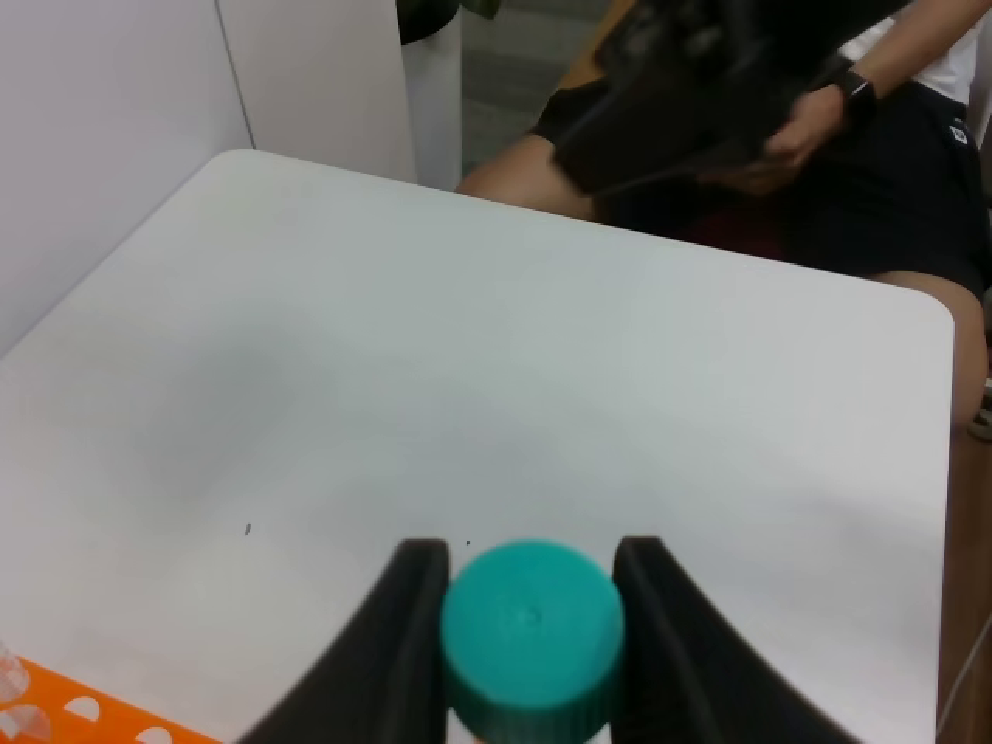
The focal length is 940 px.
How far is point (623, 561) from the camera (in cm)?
11.3
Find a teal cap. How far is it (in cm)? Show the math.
Location: (532, 616)
Endpoints: (442, 642), (623, 642)
Size in pixels = 623 - 442 = 181 px
True size ≈ 1.8 cm
Distance from the camera = focal length * true size / size in pixels = 940 * 1.8 / 181 = 9.3 cm
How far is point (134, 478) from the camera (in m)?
0.535
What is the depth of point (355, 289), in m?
0.655
